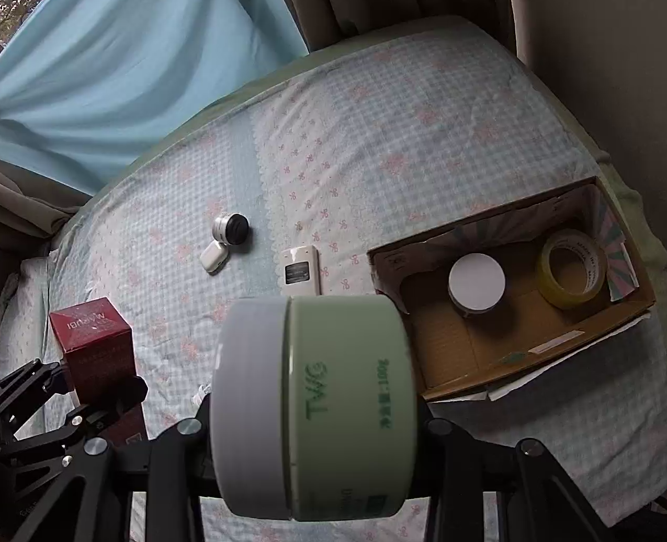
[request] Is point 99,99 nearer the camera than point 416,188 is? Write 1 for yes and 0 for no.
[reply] 0
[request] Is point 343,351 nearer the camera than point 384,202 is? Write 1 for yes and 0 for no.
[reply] 1
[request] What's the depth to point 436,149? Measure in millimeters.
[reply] about 473 mm
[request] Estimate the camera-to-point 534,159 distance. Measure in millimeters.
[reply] about 409 mm
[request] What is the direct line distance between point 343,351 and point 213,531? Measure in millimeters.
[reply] about 574 mm
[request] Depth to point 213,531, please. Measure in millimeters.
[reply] about 390 mm
